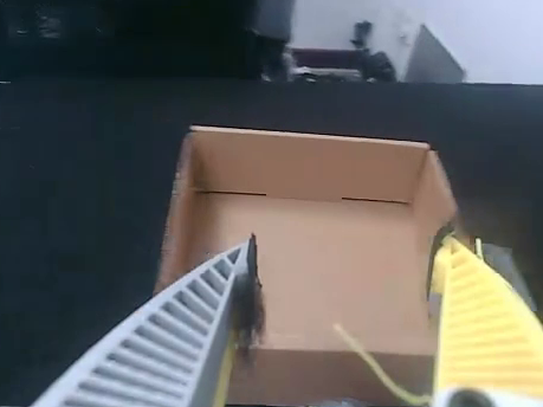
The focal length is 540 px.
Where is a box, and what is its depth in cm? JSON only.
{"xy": [312, 170], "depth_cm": 35.9}
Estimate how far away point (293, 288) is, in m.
0.315
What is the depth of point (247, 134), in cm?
33.9
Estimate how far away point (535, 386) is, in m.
0.084
